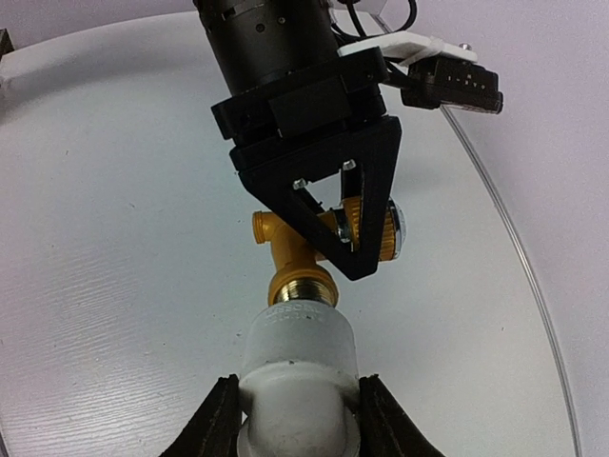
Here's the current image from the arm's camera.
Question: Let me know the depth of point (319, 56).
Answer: ~12.7 centimetres

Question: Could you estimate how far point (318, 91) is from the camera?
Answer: ~10.7 centimetres

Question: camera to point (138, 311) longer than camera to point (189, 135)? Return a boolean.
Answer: False

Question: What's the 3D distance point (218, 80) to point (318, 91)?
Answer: ~35.5 centimetres

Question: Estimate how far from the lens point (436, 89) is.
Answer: ~14.0 centimetres

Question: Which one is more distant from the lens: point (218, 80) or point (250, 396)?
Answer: Point (218, 80)

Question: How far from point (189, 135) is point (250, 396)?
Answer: ~34.1 centimetres

